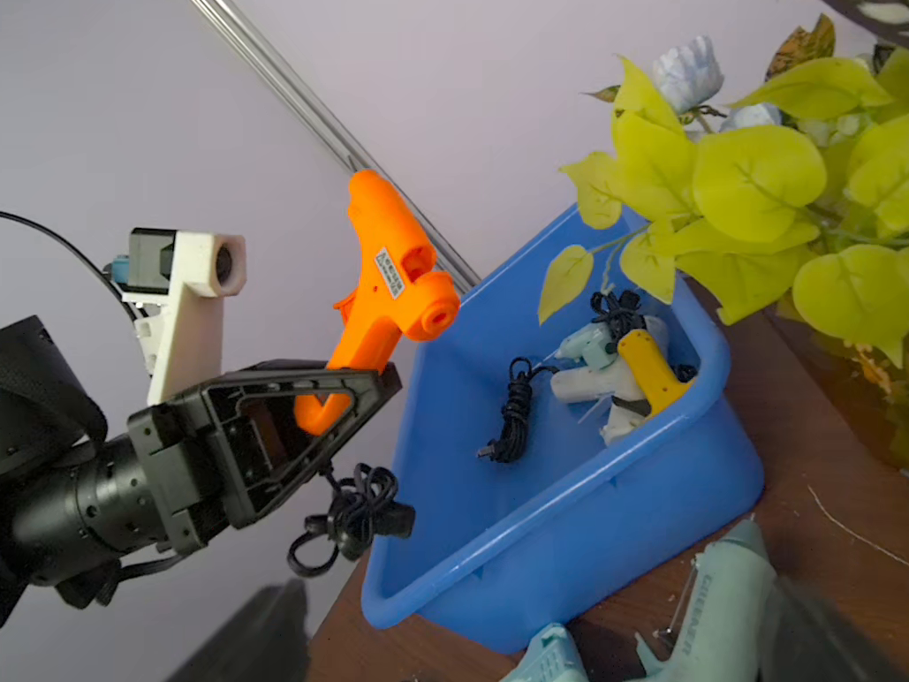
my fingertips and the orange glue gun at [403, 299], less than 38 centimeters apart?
Yes.

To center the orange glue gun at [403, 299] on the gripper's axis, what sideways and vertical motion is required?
5.9 centimeters left, 4.8 centimeters down.

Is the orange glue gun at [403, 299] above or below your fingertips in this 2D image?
Above.

